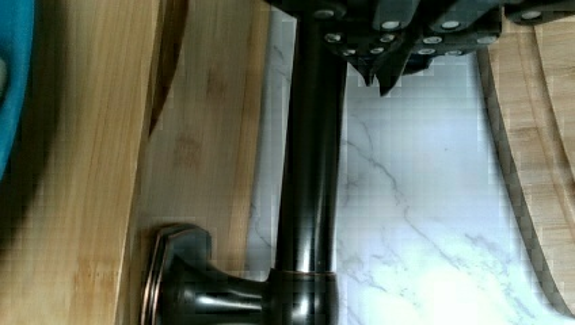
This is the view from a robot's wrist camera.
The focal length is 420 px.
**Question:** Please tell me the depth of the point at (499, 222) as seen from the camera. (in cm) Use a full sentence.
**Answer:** The point at (499, 222) has a depth from the camera of 23.5 cm.

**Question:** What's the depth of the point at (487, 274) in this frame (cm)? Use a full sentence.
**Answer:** The camera sees the point at (487, 274) at a depth of 23.2 cm.

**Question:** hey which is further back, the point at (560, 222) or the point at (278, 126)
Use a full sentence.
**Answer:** Comparing the point at (560, 222) with the point at (278, 126), the object at greater depth is the point at (278, 126).

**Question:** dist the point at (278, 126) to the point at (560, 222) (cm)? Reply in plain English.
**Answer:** Straight-line distance, the point at (278, 126) to the point at (560, 222): 16.2 cm.

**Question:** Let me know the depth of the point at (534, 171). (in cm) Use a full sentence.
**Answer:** The point at (534, 171) lies at roughly 22.1 cm from the camera.

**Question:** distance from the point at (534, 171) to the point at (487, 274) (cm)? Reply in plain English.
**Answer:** Straight-line distance, the point at (534, 171) to the point at (487, 274): 6.2 cm.

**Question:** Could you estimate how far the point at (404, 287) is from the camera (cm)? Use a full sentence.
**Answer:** The point at (404, 287) sits 23.8 cm from the camera.

